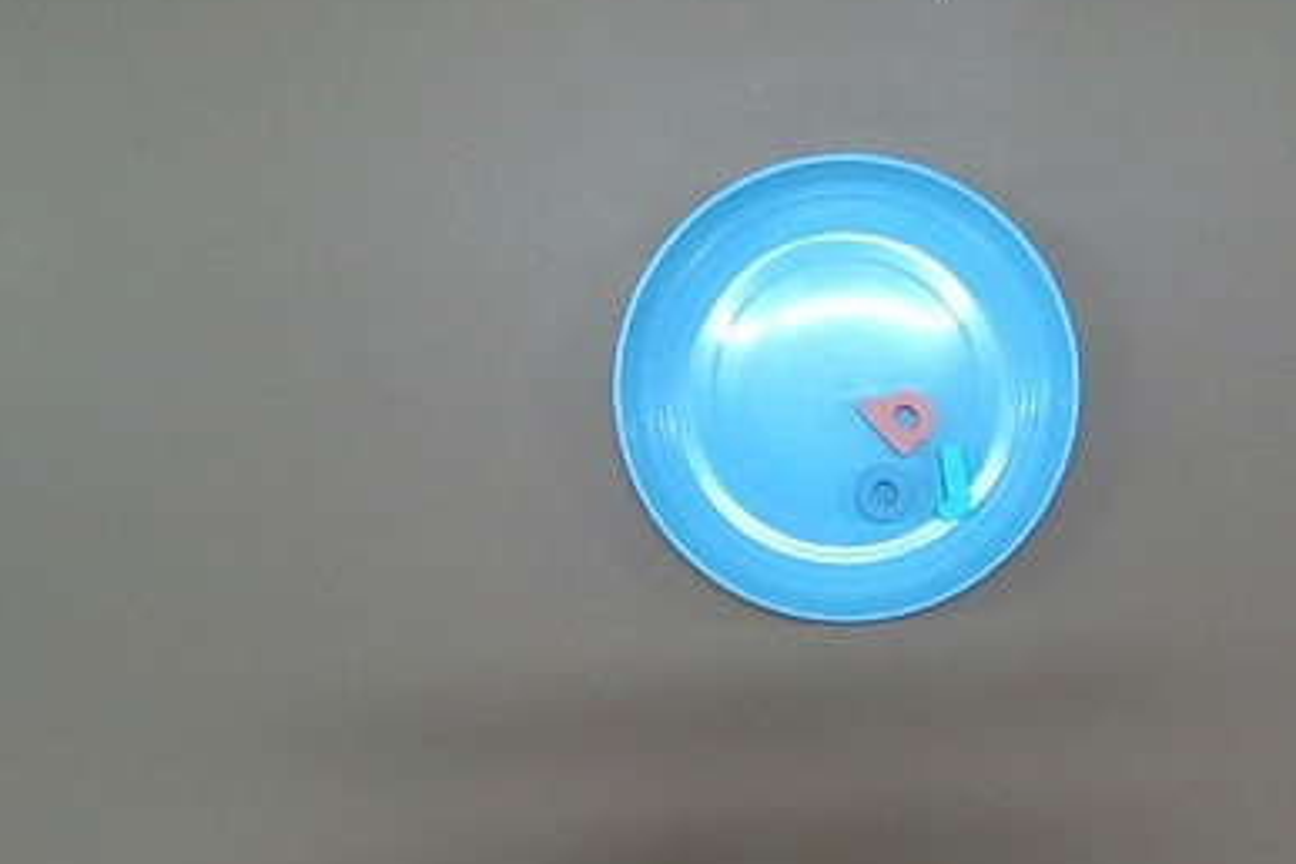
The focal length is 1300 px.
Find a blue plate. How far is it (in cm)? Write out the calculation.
Position in the image: (845, 386)
Edges: (845, 155), (845, 621)
Apparent span = 621 - 155 = 466 px
Actual span ≈ 19.9 cm
Distance = focal length * actual span / apparent span = 1300 * 19.9 / 466 = 55.5 cm
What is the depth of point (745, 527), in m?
0.573
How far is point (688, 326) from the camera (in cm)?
56.3
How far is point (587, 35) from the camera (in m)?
0.557
